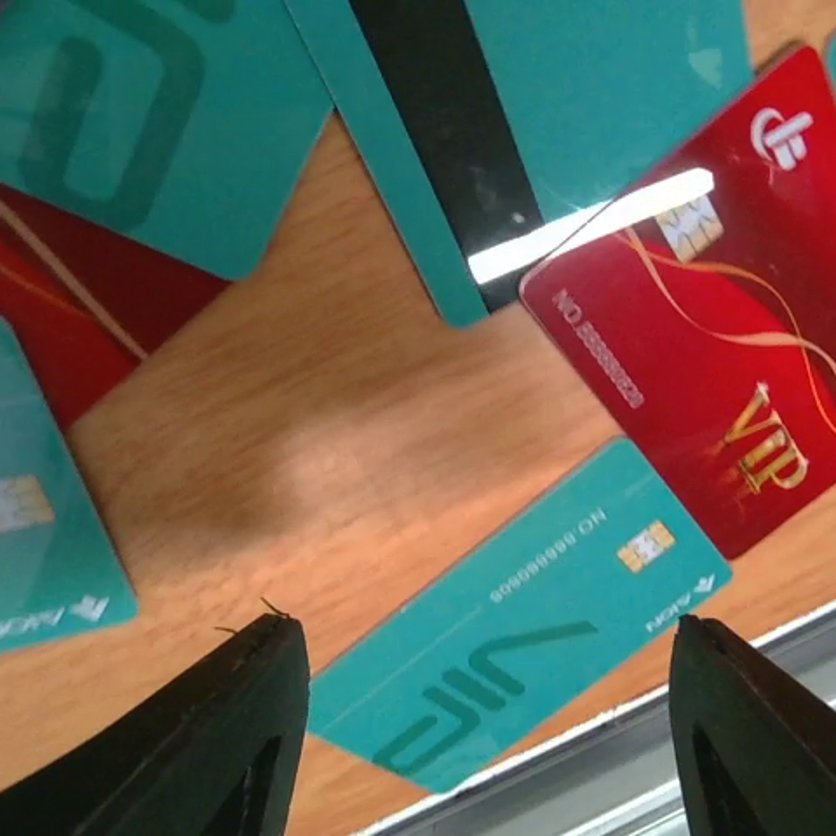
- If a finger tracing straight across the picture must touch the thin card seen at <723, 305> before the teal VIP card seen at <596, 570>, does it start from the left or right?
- Right.
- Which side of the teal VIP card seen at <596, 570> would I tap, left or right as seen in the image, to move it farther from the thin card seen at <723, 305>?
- Right.
